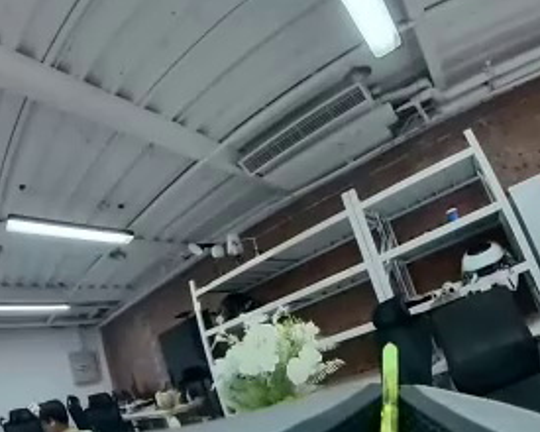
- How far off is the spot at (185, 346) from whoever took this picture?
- Approximately 3578 mm
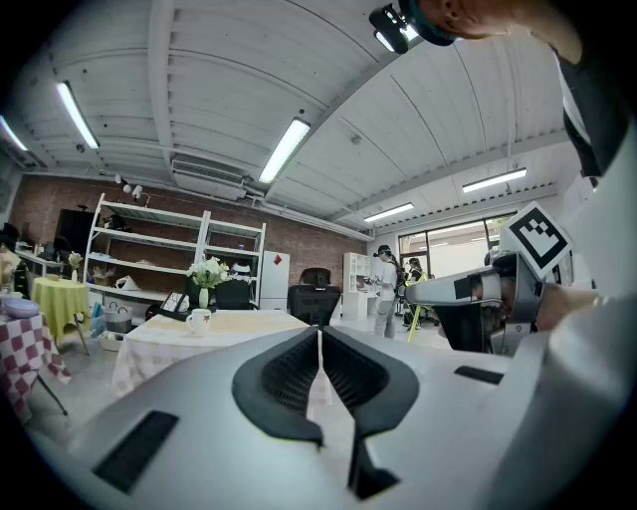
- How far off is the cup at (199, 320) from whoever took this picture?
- Approximately 463 mm
